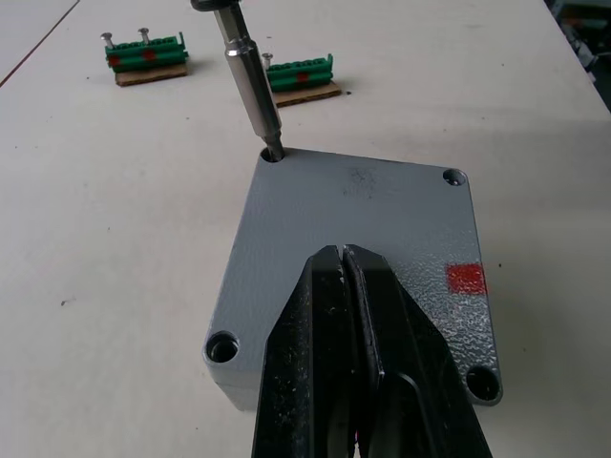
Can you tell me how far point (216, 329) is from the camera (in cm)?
9.1

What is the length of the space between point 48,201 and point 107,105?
7.4cm

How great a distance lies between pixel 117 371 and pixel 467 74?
267 millimetres

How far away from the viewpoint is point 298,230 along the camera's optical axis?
0.109 m

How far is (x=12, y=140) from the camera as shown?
0.656 ft

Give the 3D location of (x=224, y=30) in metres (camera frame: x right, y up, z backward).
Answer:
(-0.021, 0.051, -0.096)

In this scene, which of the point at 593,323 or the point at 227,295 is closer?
the point at 227,295

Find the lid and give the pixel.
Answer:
(363, 230)

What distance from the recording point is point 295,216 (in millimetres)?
111

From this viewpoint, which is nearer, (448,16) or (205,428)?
(205,428)

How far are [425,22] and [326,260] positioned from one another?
0.912 ft

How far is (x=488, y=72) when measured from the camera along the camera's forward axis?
0.258 meters

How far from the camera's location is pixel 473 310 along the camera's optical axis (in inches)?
3.80

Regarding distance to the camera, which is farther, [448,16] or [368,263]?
[448,16]

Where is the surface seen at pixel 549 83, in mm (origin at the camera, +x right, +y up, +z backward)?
(167, 100, -255)

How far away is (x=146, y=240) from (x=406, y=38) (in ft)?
0.768

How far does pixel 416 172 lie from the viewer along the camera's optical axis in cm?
12.7

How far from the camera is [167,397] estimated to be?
0.432ft
